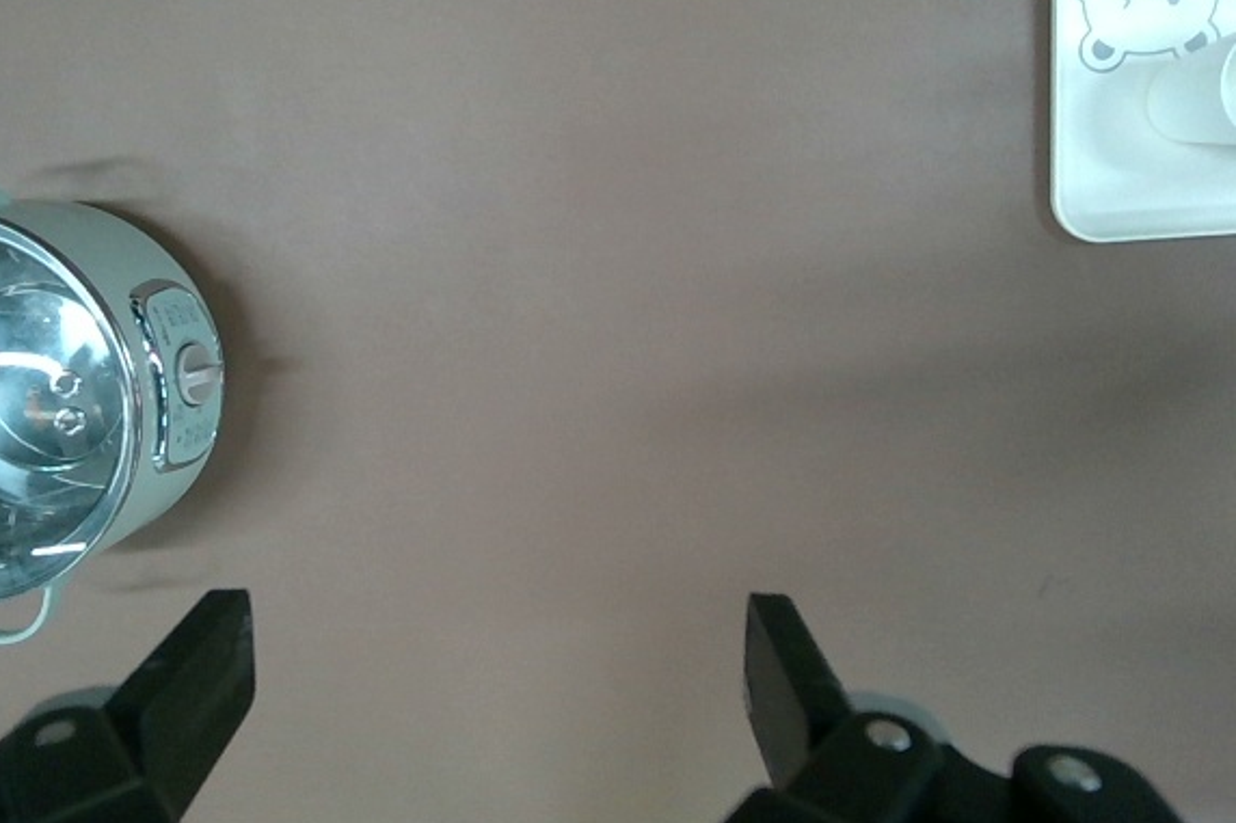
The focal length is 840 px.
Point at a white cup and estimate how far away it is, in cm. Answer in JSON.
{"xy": [1196, 87], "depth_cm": 56.9}
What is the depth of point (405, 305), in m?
0.611
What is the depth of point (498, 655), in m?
0.639
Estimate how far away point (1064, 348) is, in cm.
59.6
